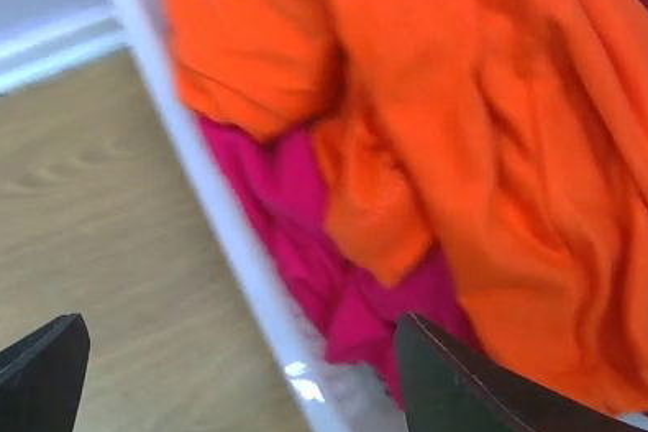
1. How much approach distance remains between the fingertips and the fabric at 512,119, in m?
approx. 0.097 m
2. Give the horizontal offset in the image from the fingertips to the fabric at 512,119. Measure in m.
right by 0.094 m
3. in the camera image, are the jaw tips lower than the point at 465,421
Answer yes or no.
no
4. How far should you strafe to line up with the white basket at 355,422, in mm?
right by 44 mm
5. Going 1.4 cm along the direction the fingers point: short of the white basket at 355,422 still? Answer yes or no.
yes
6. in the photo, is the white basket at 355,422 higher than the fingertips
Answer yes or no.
no
